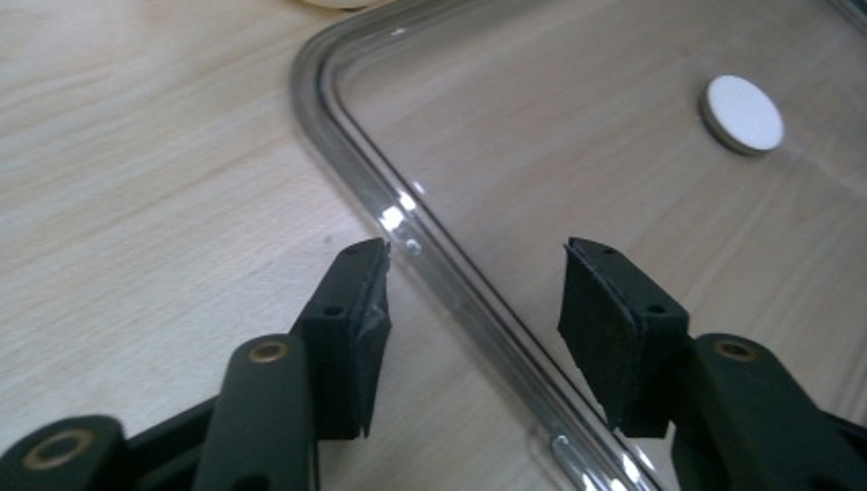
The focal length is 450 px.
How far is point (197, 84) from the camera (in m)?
0.122
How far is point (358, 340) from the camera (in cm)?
7.2
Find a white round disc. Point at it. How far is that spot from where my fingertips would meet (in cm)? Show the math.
Where the fingertips would meet: at (471, 275), depth: about 11.4 cm
White round disc: at (741, 111), depth: about 17.8 cm
Ahead = object depth - fingertip depth = 17.8 - 11.4 = 6.4 cm
Right of the fingertips: about 11.5 cm
Down from the fingertips: about -6.2 cm
Distance = sqrt(ahead^2 + right^2 + down^2) = sqrt(6.4^2 + 11.5^2 + (-6.2)^2) = 14.5 cm
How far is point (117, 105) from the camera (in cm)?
11.4
